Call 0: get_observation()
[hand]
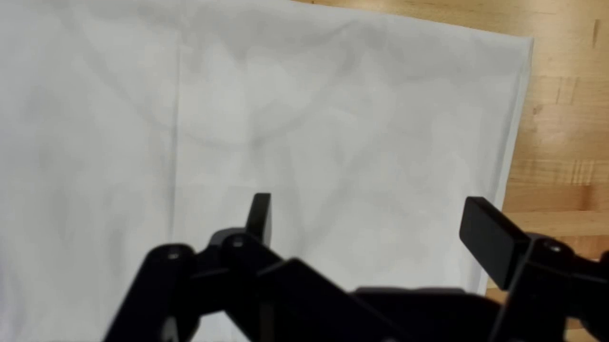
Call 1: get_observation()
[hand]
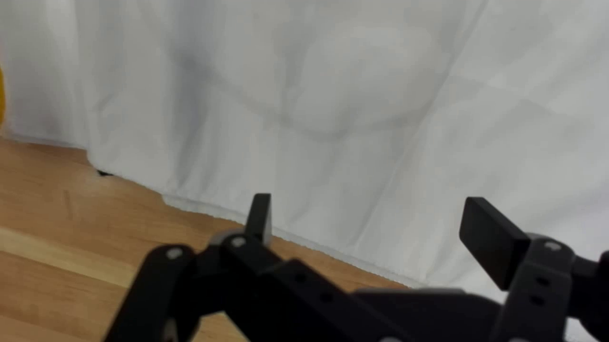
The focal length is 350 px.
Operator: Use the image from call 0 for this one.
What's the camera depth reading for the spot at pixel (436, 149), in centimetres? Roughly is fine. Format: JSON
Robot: {"answer_cm": 31}
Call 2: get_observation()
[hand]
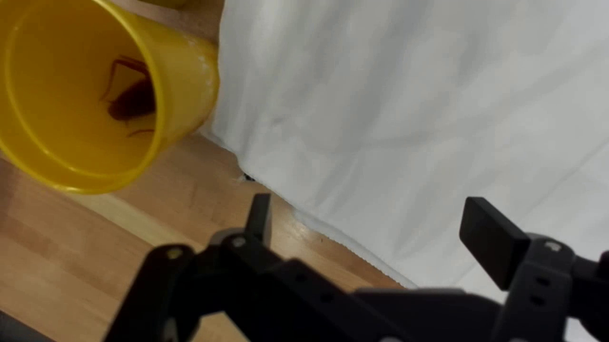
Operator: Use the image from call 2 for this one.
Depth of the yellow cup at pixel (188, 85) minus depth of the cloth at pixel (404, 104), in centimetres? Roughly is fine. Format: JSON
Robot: {"answer_cm": -7}
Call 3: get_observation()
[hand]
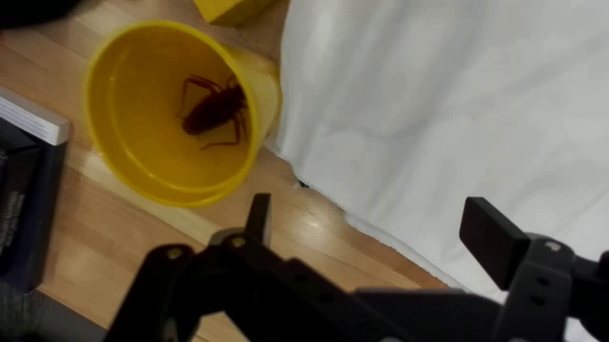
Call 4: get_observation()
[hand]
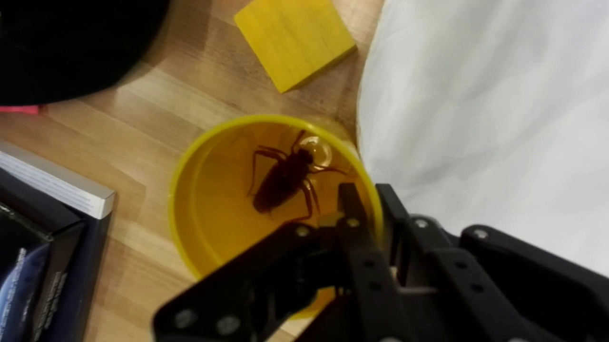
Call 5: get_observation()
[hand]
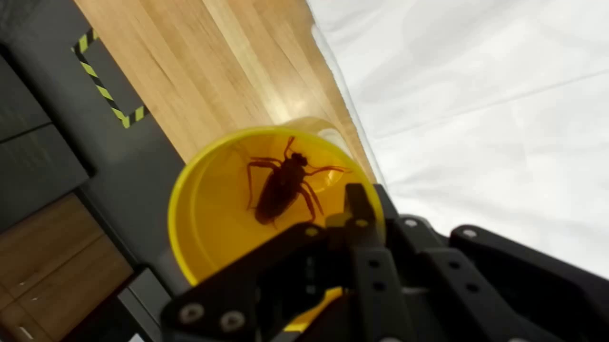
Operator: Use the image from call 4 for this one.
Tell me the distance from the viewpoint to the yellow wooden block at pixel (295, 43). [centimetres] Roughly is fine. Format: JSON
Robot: {"answer_cm": 19}
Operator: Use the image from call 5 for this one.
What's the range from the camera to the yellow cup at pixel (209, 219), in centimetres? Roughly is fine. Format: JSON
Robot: {"answer_cm": 18}
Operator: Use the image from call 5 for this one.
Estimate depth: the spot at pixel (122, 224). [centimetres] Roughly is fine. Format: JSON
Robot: {"answer_cm": 242}
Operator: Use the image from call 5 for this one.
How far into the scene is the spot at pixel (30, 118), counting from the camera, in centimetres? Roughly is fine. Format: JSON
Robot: {"answer_cm": 201}
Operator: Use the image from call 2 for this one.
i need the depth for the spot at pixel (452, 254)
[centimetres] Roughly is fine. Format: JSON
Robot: {"answer_cm": 28}
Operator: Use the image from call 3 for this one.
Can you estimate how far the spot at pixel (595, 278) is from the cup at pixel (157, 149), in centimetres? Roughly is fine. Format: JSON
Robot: {"answer_cm": 21}
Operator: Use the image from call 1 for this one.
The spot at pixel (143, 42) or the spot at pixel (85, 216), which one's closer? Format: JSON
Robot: {"answer": "spot at pixel (143, 42)"}
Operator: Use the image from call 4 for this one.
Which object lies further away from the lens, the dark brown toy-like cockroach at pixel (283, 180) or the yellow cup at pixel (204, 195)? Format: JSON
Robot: {"answer": "dark brown toy-like cockroach"}
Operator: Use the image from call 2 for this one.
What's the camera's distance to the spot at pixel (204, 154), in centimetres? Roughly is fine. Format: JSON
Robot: {"answer_cm": 28}
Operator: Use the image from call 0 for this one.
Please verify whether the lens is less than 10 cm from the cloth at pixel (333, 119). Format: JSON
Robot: {"answer": false}
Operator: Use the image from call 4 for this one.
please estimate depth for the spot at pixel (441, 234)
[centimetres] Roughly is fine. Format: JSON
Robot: {"answer_cm": 12}
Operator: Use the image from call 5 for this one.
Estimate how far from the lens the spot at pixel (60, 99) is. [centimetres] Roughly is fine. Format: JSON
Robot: {"answer_cm": 205}
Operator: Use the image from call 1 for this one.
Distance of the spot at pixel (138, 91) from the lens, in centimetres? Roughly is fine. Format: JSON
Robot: {"answer_cm": 22}
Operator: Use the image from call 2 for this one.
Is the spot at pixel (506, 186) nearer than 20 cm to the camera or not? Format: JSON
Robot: {"answer": false}
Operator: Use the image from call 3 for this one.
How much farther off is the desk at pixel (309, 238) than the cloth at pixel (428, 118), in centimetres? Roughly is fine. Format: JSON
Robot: {"answer_cm": 6}
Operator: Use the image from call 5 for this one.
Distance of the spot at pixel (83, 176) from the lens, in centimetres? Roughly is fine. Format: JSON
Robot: {"answer_cm": 219}
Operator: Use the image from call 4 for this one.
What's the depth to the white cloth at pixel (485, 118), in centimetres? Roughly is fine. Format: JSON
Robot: {"answer_cm": 23}
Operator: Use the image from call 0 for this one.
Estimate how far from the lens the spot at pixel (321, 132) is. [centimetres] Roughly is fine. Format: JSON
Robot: {"answer_cm": 30}
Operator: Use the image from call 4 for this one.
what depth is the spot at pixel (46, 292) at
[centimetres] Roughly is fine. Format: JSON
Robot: {"answer_cm": 29}
